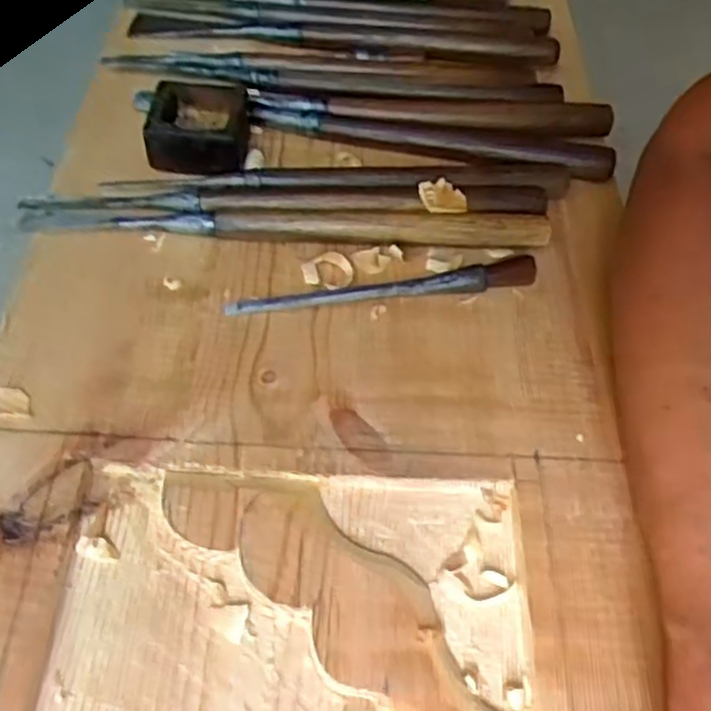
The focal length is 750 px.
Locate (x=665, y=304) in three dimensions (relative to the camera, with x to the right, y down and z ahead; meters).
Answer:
(0.119, -0.020, 0.286)

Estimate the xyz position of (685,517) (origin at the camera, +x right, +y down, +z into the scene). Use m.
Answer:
(0.111, 0.054, 0.250)

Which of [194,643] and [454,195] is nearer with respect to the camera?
[194,643]

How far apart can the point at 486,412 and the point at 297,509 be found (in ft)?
0.296

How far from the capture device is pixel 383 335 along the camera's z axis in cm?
33.9

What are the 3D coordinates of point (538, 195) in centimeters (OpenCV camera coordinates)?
(9.3, -8.1, 37.8)

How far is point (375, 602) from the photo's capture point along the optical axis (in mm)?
268

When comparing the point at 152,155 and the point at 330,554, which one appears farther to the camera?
the point at 152,155

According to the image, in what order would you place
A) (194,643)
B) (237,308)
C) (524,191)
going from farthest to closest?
(524,191)
(237,308)
(194,643)

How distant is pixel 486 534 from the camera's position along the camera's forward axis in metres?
0.292

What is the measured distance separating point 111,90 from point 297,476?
0.871 ft

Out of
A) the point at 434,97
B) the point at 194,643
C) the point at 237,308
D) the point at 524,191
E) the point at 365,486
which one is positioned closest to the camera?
the point at 194,643

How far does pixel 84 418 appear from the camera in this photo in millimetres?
302

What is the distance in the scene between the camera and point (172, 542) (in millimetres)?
282

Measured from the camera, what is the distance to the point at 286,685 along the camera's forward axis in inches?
10.07

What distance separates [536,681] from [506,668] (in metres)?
0.012

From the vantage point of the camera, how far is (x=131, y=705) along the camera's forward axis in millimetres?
250

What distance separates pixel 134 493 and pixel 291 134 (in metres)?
0.222

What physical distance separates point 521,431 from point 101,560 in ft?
0.568

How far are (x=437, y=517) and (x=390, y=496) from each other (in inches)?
0.81

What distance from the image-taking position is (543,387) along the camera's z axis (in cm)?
32.5

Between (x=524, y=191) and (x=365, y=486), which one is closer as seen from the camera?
(x=365, y=486)

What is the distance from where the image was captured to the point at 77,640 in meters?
0.260
